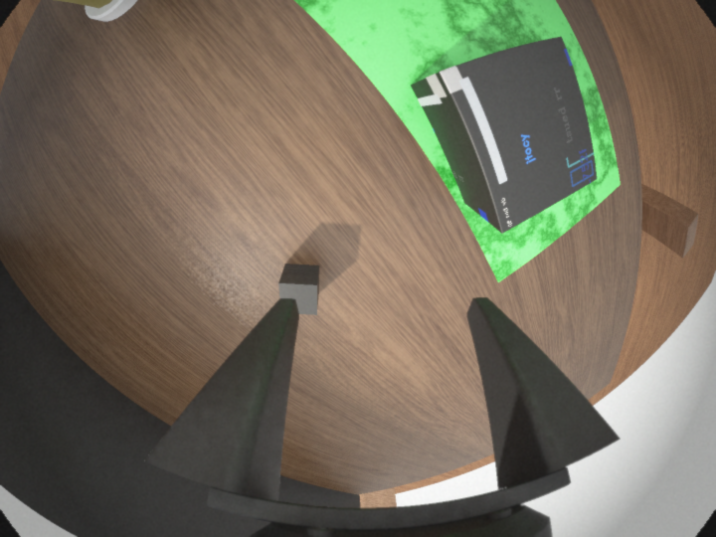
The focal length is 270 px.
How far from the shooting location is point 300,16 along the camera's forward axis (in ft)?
0.468

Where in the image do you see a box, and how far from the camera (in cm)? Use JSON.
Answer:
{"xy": [512, 129], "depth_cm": 13.5}

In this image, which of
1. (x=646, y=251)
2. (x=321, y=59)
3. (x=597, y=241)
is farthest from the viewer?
(x=646, y=251)

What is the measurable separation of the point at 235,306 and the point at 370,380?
215mm

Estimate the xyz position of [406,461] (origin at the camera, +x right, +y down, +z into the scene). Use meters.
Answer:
(0.134, 0.536, 0.602)

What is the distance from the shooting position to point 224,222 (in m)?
0.232

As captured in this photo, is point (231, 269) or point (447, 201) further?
point (231, 269)

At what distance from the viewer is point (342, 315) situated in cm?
29.8

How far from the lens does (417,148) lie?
8.23 inches

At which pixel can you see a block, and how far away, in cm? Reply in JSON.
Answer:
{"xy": [300, 286], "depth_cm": 23.3}

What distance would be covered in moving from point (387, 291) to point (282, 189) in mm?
149

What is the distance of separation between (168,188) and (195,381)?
1.047 ft

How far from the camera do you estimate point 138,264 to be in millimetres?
246

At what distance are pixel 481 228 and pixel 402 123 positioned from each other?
5.13 inches

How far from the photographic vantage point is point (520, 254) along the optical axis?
0.885ft

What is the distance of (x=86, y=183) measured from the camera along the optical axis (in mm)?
185

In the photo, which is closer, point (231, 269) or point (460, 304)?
point (231, 269)

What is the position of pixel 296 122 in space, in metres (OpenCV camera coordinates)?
(-0.050, -0.118, 0.192)

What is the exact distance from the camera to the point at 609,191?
229 millimetres
